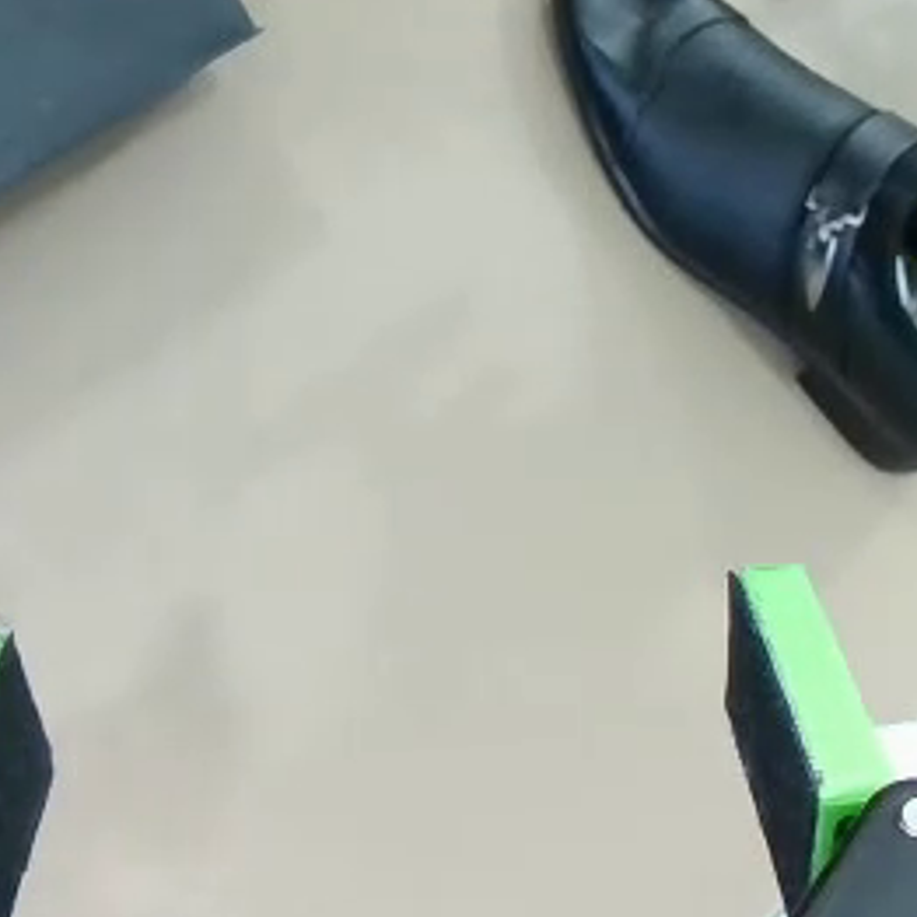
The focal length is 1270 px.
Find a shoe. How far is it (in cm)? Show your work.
Position in the image: (782, 187)
Edge pixels: (705, 284), (880, 112)
Size in pixels = √((880 − 705)² + (284 − 112)²) = 245 px
True size ≈ 9.9 cm
Depth = focal length × true size / size in pixels = 1270 × 9.9 / 245 = 51.3 cm
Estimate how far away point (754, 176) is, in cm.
47.8
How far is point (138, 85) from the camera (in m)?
0.407
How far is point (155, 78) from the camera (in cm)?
40.9
